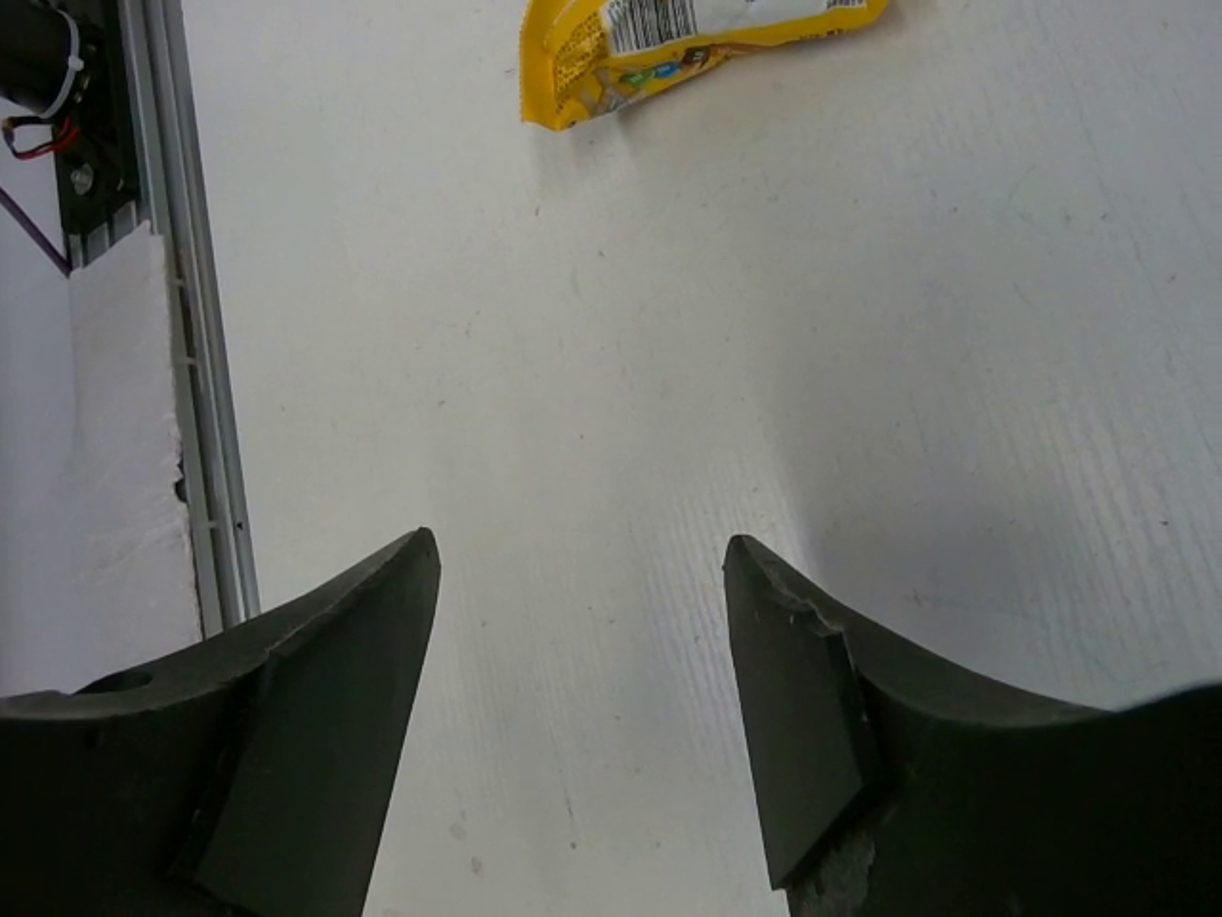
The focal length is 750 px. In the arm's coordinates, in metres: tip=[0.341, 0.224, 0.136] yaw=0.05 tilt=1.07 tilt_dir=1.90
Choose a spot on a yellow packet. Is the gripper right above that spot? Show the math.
Yellow packet: at (596, 56)
Where the gripper would land: (747, 556)
Gap right in the picture ≈ -0.037 m
Gap up in the picture ≈ 0.166 m
Picture right, in the arm's axes = (cos(yaw), sin(yaw)) = (cos(0.05), sin(0.05)) = (0.999, 0.050)
Picture up, in the arm's axes = (-sin(yaw), cos(yaw)) = (-0.050, 0.999)
Move = gap right * picture right + gap up * picture up = -0.037 * (0.999, 0.050) + 0.166 * (-0.050, 0.999) = (-0.045, 0.164) m
Goal = tip + move = (0.341, 0.224) + (-0.045, 0.164) = (0.296, 0.388) m
Length of the move = sqrt((-0.045)^2 + 0.164^2) = 0.170 m
Lined up (within 0.02 m)? 0.170 >= 0.02, so no
